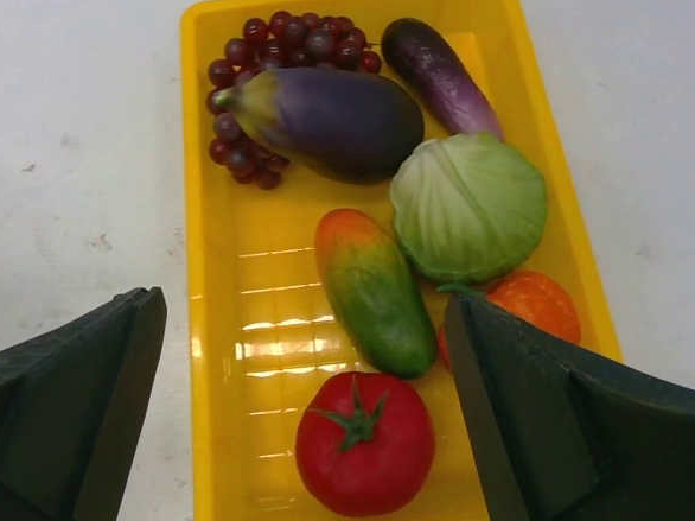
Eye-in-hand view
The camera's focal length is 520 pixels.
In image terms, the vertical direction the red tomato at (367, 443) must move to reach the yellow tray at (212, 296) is up.
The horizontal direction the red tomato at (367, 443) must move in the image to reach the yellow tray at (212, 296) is left.
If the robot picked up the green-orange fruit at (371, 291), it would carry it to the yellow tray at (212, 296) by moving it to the left in the frame.
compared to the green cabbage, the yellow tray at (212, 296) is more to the left in this shot.
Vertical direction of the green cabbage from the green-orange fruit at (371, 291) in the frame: up
